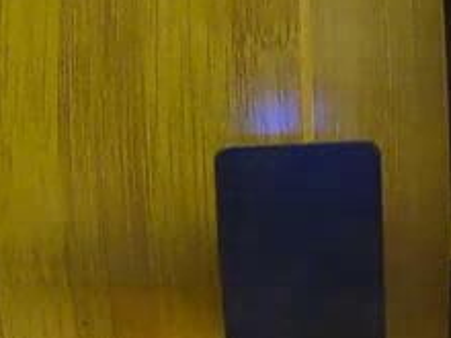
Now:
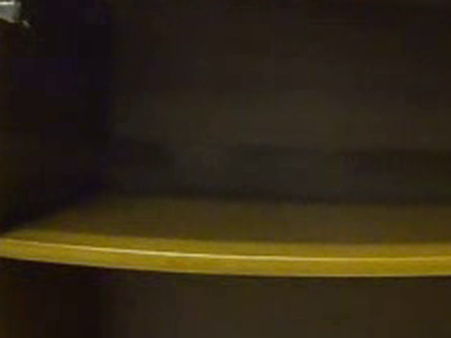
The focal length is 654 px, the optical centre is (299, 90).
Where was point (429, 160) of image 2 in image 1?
hidden
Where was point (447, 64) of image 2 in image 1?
out of view
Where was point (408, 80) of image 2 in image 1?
out of view
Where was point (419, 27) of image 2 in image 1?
out of view
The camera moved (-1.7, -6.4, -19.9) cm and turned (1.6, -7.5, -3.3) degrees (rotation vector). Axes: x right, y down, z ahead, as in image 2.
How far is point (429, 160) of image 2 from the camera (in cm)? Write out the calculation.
In image 1: hidden, so can't triangulate
Depth by eye ≈ 71.0 cm
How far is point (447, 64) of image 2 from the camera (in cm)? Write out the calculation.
In image 1: out of view, so can't triangulate
Depth by eye ≈ 70.5 cm
